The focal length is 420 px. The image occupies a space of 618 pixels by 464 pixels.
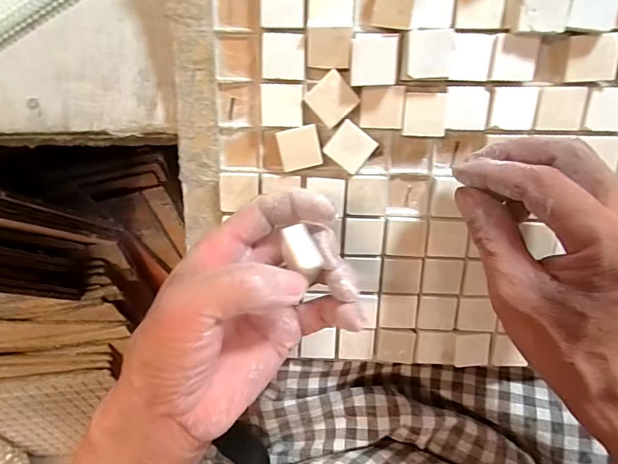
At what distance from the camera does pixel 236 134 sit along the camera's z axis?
0.273m

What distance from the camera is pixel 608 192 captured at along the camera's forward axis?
20.0 cm

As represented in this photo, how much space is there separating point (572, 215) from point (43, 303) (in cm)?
78.2

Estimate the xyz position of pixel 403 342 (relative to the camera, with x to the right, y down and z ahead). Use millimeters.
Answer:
(69, 81, 311)

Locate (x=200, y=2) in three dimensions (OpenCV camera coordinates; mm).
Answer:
(-64, -136, 246)

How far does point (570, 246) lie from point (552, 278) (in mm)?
18

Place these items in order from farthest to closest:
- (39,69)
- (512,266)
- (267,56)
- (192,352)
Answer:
(39,69) > (267,56) > (512,266) > (192,352)

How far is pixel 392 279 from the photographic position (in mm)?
297

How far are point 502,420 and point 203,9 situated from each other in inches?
13.77

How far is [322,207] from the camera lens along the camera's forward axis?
218 mm

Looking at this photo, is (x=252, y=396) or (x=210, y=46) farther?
(x=210, y=46)

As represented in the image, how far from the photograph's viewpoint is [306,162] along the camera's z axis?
26.7 centimetres

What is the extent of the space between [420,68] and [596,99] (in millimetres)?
109

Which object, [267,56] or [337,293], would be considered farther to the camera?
[267,56]

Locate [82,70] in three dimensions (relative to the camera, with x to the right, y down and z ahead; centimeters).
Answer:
(-15.1, -10.8, 27.5)

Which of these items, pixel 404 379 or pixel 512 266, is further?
pixel 404 379

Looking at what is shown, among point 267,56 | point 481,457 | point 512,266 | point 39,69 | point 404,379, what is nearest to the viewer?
point 512,266

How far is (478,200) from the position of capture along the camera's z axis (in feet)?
0.742

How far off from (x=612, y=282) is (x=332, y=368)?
0.207m

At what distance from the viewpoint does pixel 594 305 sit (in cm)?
18.5

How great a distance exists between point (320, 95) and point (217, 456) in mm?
290

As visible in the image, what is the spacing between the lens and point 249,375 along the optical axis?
22.1 centimetres

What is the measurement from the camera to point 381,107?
0.258 metres
